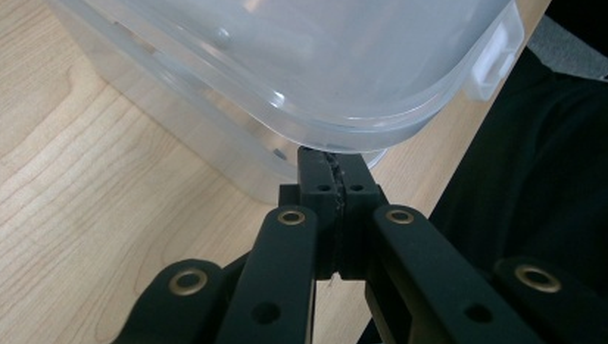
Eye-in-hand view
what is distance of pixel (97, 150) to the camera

around 0.196m

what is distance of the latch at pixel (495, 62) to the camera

around 0.206m

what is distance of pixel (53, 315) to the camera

around 0.171m

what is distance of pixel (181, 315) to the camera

around 0.052m

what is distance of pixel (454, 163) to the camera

around 0.258m

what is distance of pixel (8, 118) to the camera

around 0.188m

